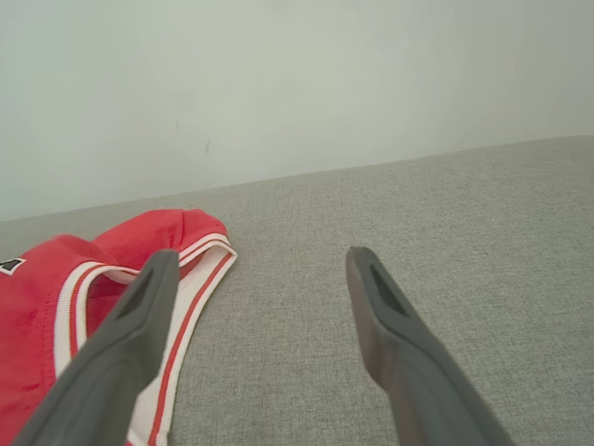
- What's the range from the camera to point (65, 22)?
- approximately 51.7 centimeters
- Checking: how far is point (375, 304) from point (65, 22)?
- approximately 58.3 centimeters
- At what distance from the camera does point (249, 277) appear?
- approximately 27.5 centimeters
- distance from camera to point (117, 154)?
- approximately 58.9 centimeters
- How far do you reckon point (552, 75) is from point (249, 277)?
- approximately 49.1 centimeters
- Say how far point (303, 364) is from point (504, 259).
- approximately 14.2 centimeters
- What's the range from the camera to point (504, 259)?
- approximately 26.1 centimeters
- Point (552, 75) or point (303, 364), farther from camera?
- point (552, 75)
